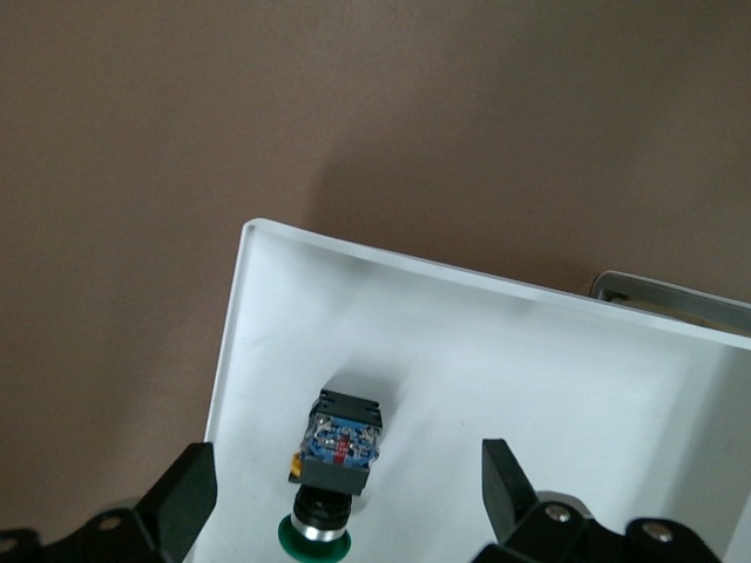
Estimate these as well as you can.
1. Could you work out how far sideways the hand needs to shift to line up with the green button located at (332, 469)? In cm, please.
Just about 1.1 centimeters to the left.
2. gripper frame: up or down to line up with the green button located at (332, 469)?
To aim directly at the green button located at (332, 469), the end effector must shift, in its own frame, down.
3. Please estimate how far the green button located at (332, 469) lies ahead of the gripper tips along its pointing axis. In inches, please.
The green button located at (332, 469) is 2.1 inches ahead.
